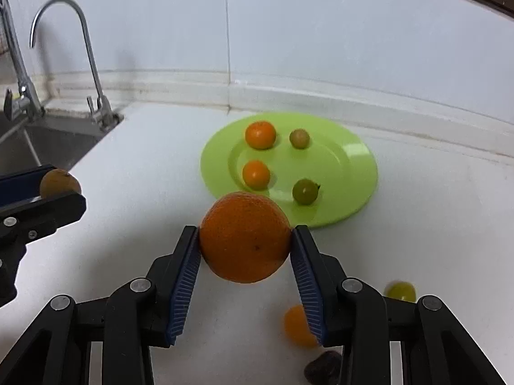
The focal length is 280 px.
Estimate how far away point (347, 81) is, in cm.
41.1
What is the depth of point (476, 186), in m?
0.306
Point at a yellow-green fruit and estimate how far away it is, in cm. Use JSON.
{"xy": [400, 291], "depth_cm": 18.8}
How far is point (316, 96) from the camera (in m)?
0.428
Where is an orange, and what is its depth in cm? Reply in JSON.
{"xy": [246, 236], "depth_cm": 10.6}
